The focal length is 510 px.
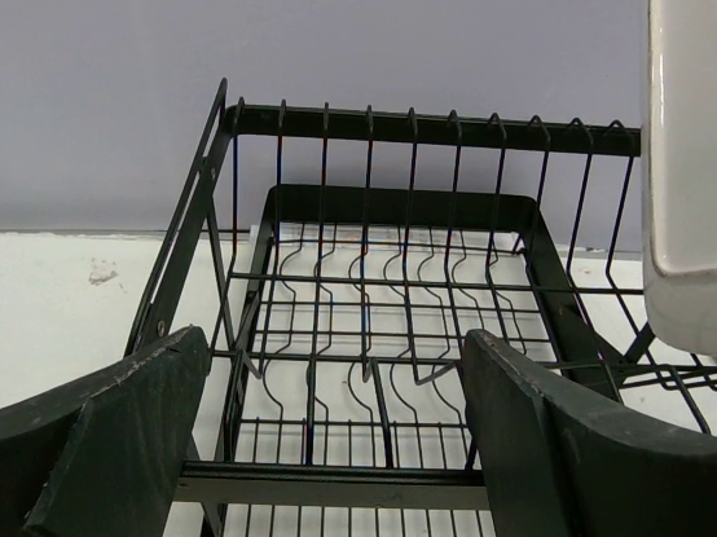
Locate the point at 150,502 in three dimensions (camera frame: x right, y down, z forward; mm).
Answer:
(-46, 52, 110)

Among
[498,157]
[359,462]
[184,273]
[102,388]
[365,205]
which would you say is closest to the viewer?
[102,388]

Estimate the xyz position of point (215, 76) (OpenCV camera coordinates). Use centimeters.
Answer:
(-12.7, -17.0, 45.2)

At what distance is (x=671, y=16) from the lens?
0.25 metres

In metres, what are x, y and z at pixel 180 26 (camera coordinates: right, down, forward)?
(-0.147, -0.199, 0.419)

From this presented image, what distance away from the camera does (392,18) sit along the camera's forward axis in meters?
0.43

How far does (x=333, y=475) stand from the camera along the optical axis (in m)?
0.14

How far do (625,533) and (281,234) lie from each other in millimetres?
503

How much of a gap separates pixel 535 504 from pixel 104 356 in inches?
16.50

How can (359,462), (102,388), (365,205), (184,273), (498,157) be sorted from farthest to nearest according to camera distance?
(498,157) → (365,205) → (359,462) → (184,273) → (102,388)

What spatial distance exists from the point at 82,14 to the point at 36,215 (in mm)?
231

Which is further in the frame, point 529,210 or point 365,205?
point 529,210

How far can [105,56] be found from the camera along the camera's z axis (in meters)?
0.43

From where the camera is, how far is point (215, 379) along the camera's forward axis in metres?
0.42

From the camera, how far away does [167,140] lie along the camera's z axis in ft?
1.61

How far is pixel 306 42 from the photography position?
436 millimetres

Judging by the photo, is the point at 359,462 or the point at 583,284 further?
the point at 583,284

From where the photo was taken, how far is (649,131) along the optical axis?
247 mm

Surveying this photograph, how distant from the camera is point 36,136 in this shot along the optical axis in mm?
476

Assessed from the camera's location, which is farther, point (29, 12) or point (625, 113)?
point (625, 113)

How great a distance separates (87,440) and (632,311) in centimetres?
54.6

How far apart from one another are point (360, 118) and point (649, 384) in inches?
14.54

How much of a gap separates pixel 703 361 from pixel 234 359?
0.43 metres
